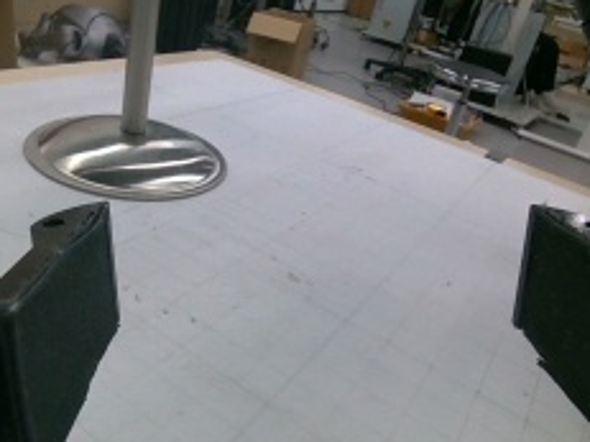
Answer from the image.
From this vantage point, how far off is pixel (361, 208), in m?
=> 0.426 m
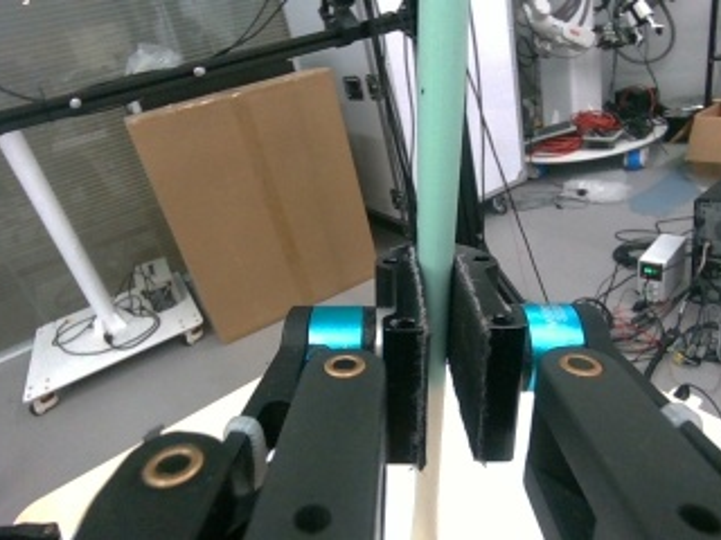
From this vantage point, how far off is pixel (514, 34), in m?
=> 2.227 m
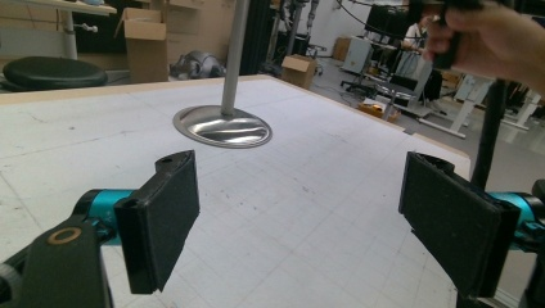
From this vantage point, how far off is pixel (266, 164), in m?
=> 0.349 m
